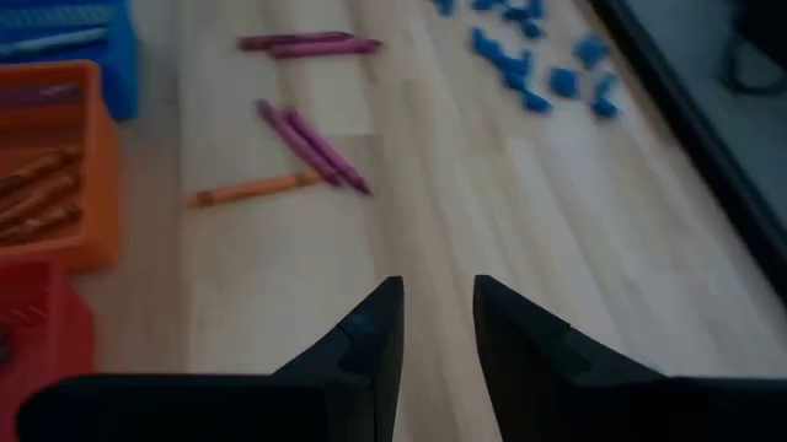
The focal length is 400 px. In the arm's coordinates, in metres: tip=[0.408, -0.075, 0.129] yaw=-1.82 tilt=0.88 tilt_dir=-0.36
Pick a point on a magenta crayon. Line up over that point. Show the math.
Magenta crayon: pixel (296, 141)
Spot straight below the gripper: (385, 369)
Offset right in the image ≈ -0.067 m
Offset up in the image ≈ 0.148 m
Image right, in the arm's axes = (cos(yaw), sin(yaw)) = (cos(-1.82), sin(-1.82)) = (-0.247, -0.969)
Image up, in the arm's axes = (-sin(yaw), cos(yaw)) = (0.969, -0.247)
Move = offset right × image right + offset up × image up = -0.067 × (-0.247, -0.969) + 0.148 × (0.969, -0.247) = (0.160, 0.028) m
New position = tip + move = (0.408, -0.075) + (0.160, 0.028) = (0.568, -0.047) m
Length of the move = √(0.160² + 0.028²) = 0.162 m
Lined up to begin with (within 0.02 m)? 0.162 ≥ 0.02, so no
